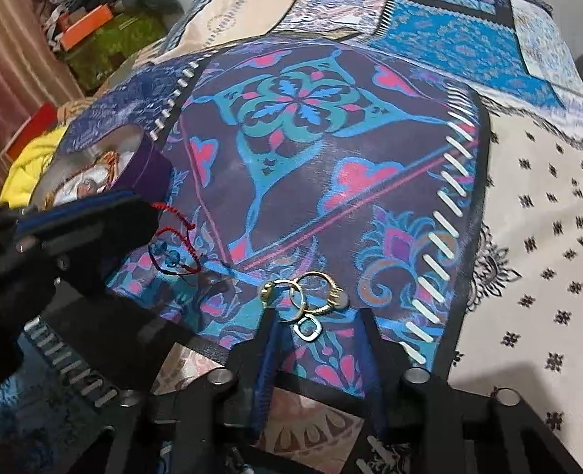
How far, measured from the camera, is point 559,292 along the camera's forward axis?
3.35 inches

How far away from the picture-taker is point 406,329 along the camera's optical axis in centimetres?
11.3

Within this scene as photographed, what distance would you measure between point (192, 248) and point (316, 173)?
2.76 inches

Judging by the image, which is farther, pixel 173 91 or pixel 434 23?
pixel 434 23

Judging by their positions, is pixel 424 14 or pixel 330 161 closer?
pixel 330 161

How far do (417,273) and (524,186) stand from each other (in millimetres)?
70

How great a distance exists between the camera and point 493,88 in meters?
0.240

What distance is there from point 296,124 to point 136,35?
1.656 meters

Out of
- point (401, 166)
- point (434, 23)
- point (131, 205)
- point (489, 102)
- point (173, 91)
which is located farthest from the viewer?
point (434, 23)

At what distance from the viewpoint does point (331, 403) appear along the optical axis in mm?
101

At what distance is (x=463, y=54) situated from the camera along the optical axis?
307 millimetres

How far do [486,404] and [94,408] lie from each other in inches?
6.07

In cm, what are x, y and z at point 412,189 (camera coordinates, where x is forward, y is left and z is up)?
(13.0, -5.4, 2.2)

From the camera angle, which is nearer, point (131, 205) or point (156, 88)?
point (131, 205)

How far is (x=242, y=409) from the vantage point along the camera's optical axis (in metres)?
0.069

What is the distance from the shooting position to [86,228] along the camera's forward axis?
0.267ft

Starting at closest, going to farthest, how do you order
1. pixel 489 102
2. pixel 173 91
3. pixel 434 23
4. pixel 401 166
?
pixel 401 166 < pixel 489 102 < pixel 173 91 < pixel 434 23

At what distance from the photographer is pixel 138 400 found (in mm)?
66

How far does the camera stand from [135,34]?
46.60 inches

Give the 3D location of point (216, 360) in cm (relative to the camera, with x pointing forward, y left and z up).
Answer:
(11.7, 3.2, -5.0)

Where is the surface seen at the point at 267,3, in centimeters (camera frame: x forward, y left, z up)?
(44.6, 5.4, 43.5)

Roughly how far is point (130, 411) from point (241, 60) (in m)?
0.226

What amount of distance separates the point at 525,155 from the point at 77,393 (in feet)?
0.827
